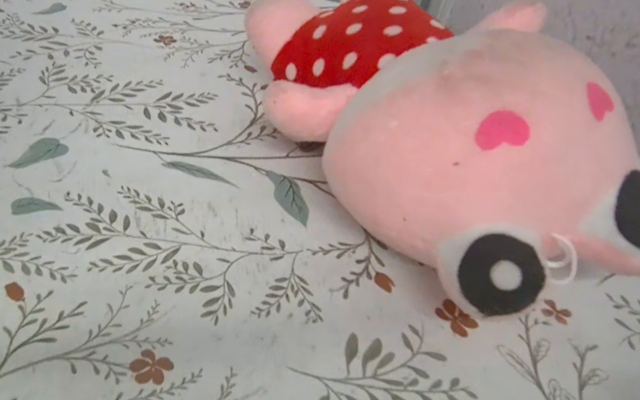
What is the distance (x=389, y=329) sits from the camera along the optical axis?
225 mm

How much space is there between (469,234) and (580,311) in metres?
0.083

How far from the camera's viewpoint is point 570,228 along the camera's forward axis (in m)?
0.221

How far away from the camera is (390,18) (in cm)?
28.0

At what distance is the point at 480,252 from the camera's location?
8.08 inches

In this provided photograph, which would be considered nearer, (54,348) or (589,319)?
(54,348)

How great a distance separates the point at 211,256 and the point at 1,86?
175 millimetres

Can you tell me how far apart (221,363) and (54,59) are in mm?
234

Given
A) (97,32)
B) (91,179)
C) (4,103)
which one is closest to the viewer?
(91,179)

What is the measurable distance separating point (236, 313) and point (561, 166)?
12.6 cm

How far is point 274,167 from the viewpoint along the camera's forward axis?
11.37 inches

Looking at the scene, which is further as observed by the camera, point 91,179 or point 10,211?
point 91,179

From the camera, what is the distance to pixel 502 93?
206 mm

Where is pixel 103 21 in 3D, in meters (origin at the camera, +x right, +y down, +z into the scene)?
(-0.158, -0.121, 0.371)

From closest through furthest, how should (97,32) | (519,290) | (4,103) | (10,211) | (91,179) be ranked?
(519,290) < (10,211) < (91,179) < (4,103) < (97,32)

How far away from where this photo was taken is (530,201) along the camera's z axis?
0.209m

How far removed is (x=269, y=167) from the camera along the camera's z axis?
11.33 inches

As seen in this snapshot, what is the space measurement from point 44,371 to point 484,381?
0.163m

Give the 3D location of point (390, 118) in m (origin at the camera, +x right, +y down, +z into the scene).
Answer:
(0.024, -0.029, 0.216)

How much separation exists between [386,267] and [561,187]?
0.075 metres

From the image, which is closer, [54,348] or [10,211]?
[54,348]

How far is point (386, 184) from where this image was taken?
217mm

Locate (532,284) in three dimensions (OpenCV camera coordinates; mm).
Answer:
(69, 28, 203)
